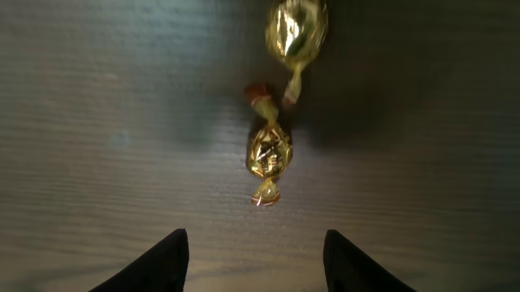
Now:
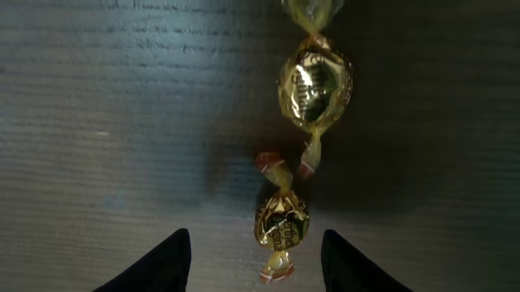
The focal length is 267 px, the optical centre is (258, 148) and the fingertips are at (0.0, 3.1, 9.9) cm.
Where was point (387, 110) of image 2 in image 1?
[359, 52]
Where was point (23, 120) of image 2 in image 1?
[37, 63]
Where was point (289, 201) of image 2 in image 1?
[275, 132]
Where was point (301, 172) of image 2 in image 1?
[285, 104]
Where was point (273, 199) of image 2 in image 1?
[262, 131]
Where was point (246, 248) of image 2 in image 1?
[239, 183]
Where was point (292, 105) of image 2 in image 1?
[276, 43]
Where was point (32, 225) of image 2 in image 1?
[51, 164]
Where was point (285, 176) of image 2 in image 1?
[272, 110]
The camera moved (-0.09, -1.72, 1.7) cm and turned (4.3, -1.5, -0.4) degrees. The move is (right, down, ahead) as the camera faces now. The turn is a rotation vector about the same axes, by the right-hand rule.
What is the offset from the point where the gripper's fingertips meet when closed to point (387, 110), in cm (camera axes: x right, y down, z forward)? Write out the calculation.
In image 1: (359, 52)
Lens distortion: small
With the camera's turn undone = (359, 52) rotated by (-4.3, 1.5, 0.4) degrees = (365, 74)
Shift in y = 74 − 110 = -36 px
Pixels from centre = 74 − 148 = -74 px
Depth = (focal length × move down − pixels from centre × move ahead) / shift = (267 × (-1.72) − (-74) × 1.7) / (-36) = (-459.24 − (-125.8)) / (-36) = -333.44 / (-36) = 9.3 cm
Right of the camera = (x − centre x) × depth / focal length = (387 − 258) × 9.3 / 267 = 4.5 cm
Down from the camera = (y − centre y) × depth / focal length = (110 − 148) × 9.3 / 267 = -1.3 cm
From the fingertips = (right, down, depth) − fingertips = (4.5, -1.3, 9.3) − (0.0, 3.1, 9.9) = (4.5, -4.4, -0.6) cm
If I closed now, would that point be between the fingertips? no
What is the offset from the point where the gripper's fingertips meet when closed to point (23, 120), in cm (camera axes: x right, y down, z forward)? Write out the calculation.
In image 1: (37, 63)
Lens distortion: small
With the camera's turn undone = (37, 63) rotated by (-4.3, 1.5, 0.4) degrees = (53, 85)
Shift in y = 85 − 120 = -35 px
Pixels from centre = 85 − 148 = -63 px
Depth = (focal length × move down − pixels from centre × move ahead) / shift = (267 × (-1.72) − (-63) × 1.7) / (-35) = (-459.24 − (-107.1)) / (-35) = -352.14 / (-35) = 10.1 cm
Right of the camera = (x − centre x) × depth / focal length = (23 − 258) × 10.1 / 267 = -8.9 cm
Down from the camera = (y − centre y) × depth / focal length = (120 − 148) × 10.1 / 267 = -1.1 cm
From the fingertips = (right, down, depth) − fingertips = (-8.9, -1.1, 10.1) − (0.0, 3.1, 9.9) = (-8.9, -4.2, 0.2) cm
If I closed now, would that point be between the fingertips? no
